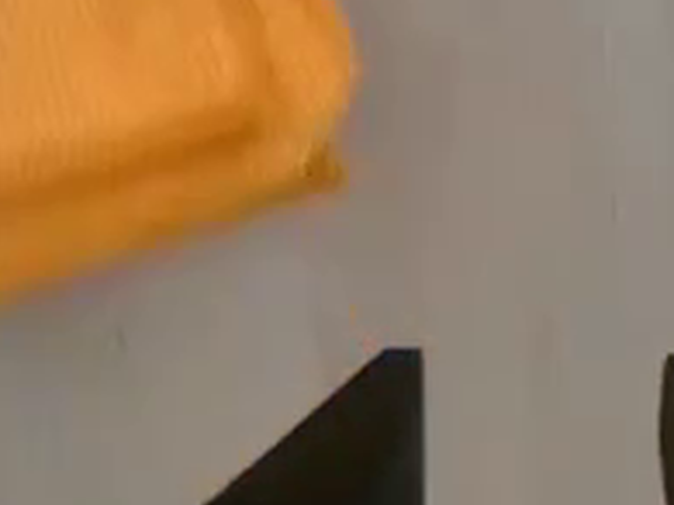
**Question:** I want to know how far the spot at pixel (668, 84) is from the camera. Roughly is fine.
**Answer:** About 9 inches.

**Question:** Find the distance between the spot at pixel (264, 281) and the camera. Roughly is fine.
**Answer:** About 8 inches.

**Question:** Camera-to-spot at pixel (53, 181) range? Roughly is fine.
**Answer:** About 7 inches.

**Question:** How far is the spot at pixel (316, 461) from where the picture was taken? Roughly is fine.
**Answer:** About 3 inches.

**Question:** Quick one: depth of the spot at pixel (29, 39)? Roughly is fine.
**Answer:** About 7 inches.

**Question:** How far does the camera sit from the spot at pixel (264, 223)? Roughly is fine.
**Answer:** About 8 inches.

